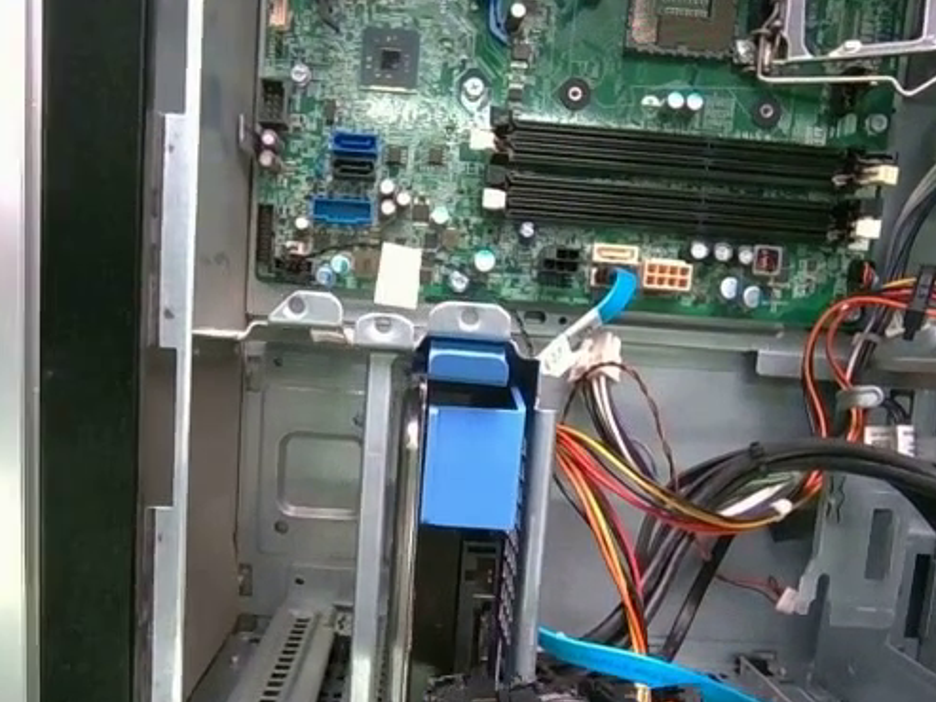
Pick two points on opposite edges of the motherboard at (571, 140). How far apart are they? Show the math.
True span ≈ 24.1 cm
Endpoints: (256, 124), (887, 157)
Span in pixels = √((887 − 256)² + (157 − 124)²) = 632 px
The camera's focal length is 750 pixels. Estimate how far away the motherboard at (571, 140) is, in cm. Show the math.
Depth = focal length × true span / span in pixels = 750 × 24.1 / 632 = 28.6 cm
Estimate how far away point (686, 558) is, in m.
0.328
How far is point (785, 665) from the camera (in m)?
0.336
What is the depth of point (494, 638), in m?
0.175
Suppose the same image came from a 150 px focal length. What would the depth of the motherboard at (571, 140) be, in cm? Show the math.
Depth = focal length × true span / span in pixels = 150 × 24.1 / 632 = 5.7 cm
